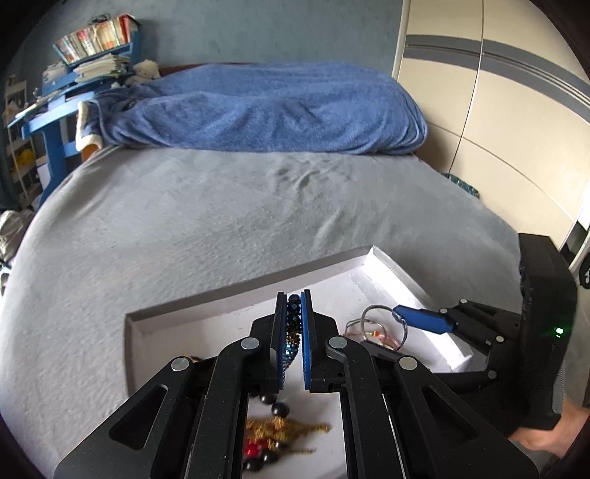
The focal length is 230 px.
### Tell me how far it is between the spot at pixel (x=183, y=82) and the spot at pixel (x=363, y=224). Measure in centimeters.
96.5 centimetres.

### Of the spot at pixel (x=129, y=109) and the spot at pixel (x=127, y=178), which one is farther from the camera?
The spot at pixel (x=129, y=109).

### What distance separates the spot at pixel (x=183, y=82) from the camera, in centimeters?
72.0 centimetres.

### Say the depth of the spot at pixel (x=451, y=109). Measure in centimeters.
103.1 centimetres.

